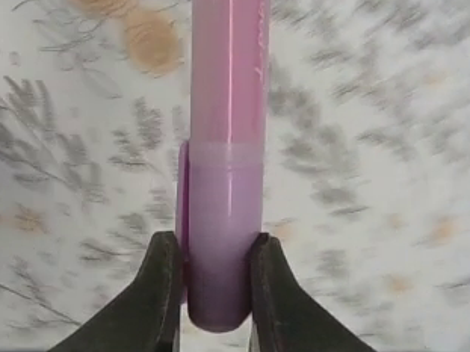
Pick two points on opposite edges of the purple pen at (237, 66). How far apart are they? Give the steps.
True size ≈ 1.6 cm
Edge pixels: (192, 65), (264, 68)
Size in pixels = sqrt((264 - 192)^2 + (68 - 65)^2) = 72 px
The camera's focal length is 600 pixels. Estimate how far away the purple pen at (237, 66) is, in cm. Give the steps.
Distance from the camera = focal length * true size / size in pixels = 600 * 1.6 / 72 = 13.3 cm
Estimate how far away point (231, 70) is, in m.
0.13
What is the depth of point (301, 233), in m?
0.33
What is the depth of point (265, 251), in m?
0.13
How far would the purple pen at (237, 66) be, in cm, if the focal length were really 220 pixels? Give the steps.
Distance from the camera = focal length * true size / size in pixels = 220 * 1.6 / 72 = 4.9 cm
